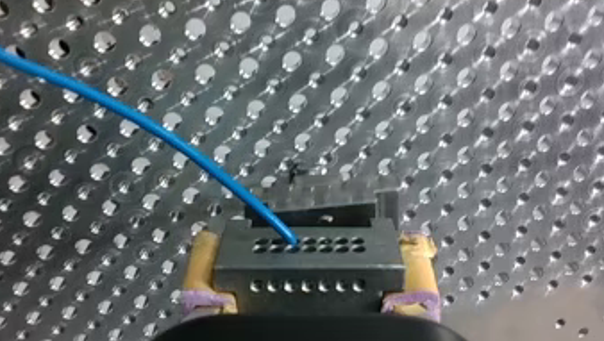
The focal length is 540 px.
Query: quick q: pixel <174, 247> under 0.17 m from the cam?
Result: no
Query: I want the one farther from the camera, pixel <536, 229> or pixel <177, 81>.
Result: pixel <536, 229>
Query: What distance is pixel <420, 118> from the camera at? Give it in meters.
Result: 0.275
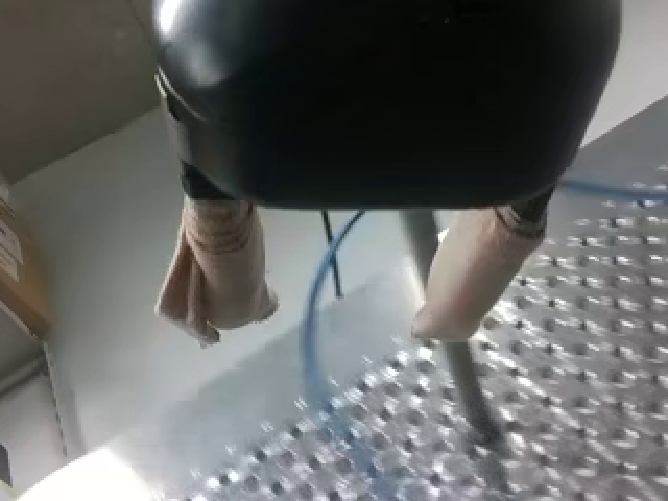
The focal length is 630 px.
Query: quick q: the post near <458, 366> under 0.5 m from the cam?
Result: yes
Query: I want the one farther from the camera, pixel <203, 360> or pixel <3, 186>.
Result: pixel <3, 186>
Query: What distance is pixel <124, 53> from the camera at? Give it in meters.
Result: 2.228
